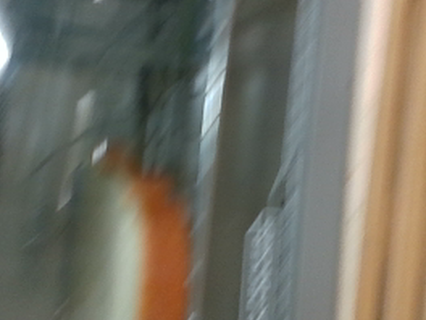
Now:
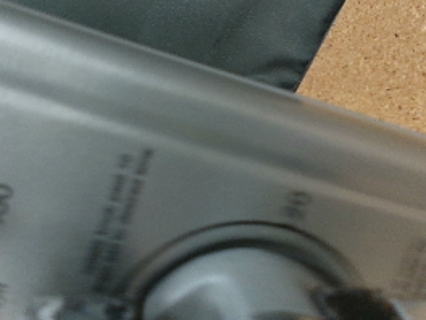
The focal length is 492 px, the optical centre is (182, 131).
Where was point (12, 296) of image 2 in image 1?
out of view
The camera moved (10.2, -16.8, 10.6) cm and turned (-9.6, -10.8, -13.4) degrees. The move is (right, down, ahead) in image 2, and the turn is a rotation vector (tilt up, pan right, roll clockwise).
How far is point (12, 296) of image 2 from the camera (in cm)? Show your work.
Match in image 1: out of view, so can't triangulate
Depth by eye ≈ 7.2 cm
